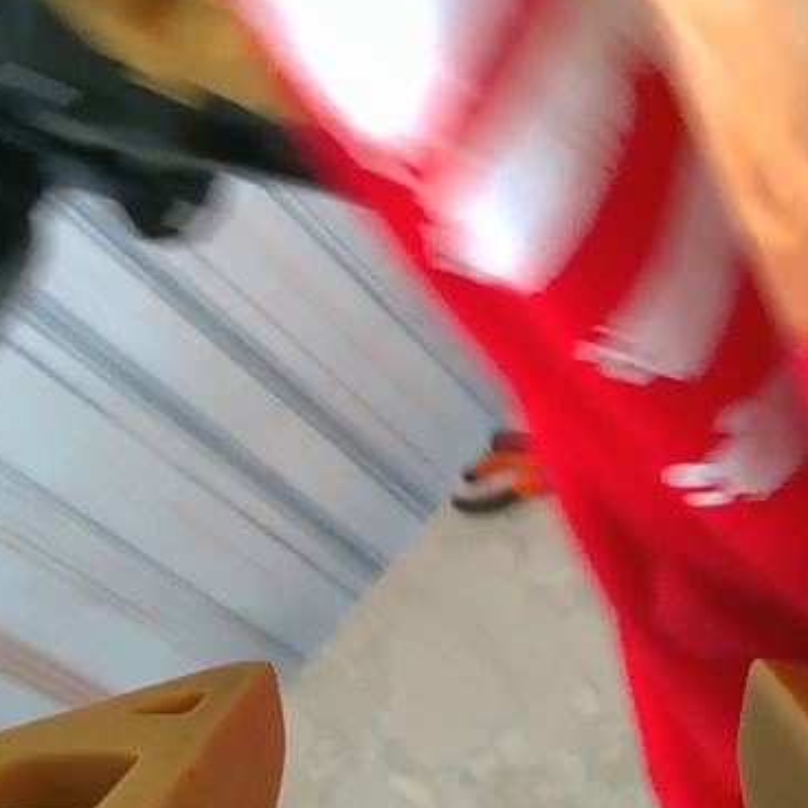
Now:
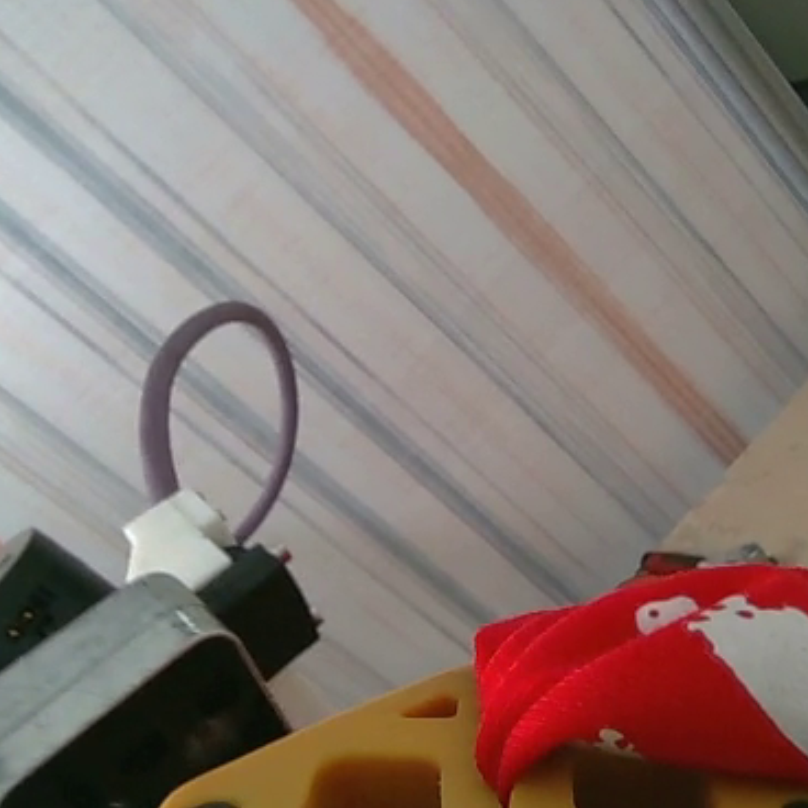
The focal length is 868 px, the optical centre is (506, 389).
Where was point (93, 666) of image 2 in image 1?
moved
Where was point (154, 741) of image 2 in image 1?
moved
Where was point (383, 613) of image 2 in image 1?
[196, 515]
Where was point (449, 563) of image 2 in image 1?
[273, 455]
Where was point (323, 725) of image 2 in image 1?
on the gripper
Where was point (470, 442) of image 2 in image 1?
[295, 315]
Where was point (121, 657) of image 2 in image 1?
moved
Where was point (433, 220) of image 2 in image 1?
hidden
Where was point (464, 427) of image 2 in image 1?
[287, 297]
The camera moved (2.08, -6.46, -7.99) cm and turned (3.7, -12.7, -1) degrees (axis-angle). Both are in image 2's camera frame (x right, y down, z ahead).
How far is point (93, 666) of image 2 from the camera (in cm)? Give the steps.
In image 1: it moved, so can't triangulate
Depth by eye ≈ 14.8 cm
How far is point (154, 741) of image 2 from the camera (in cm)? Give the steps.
In image 1: it moved, so can't triangulate
Depth by eye ≈ 14.5 cm
